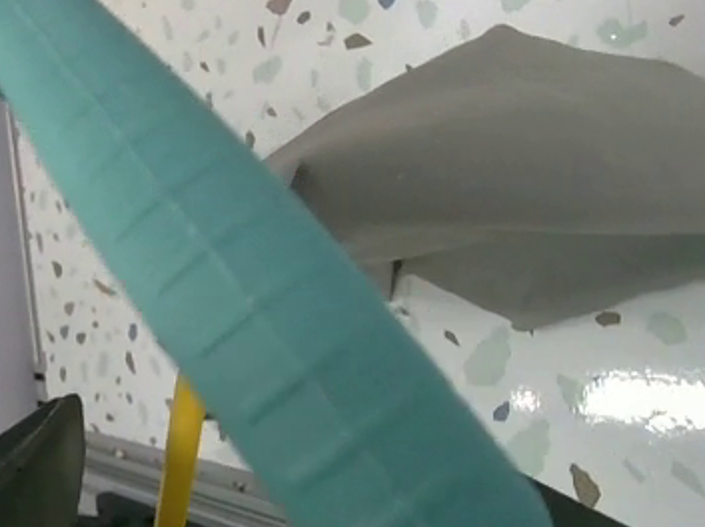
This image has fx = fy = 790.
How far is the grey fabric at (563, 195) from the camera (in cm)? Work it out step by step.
Actual span ≈ 11.5 cm
Opposite edges: (534, 328), (596, 52)
Span in pixels = √((596 − 534)² + (328 − 52)²) = 283 px
Distance from the camera = focal length × actual span / span in pixels = 790 × 11.5 / 283 = 32.1 cm
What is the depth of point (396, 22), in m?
0.381
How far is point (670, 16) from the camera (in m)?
0.285
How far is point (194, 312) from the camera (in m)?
0.059
